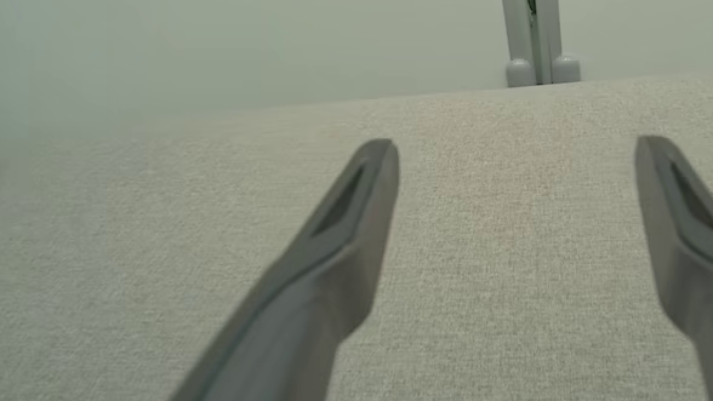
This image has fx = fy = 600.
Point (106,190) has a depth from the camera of 50.3 cm.
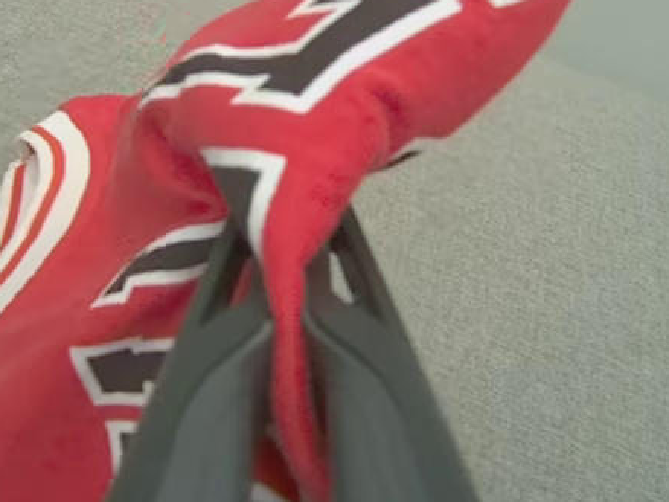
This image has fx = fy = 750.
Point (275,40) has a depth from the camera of 9.9 cm.
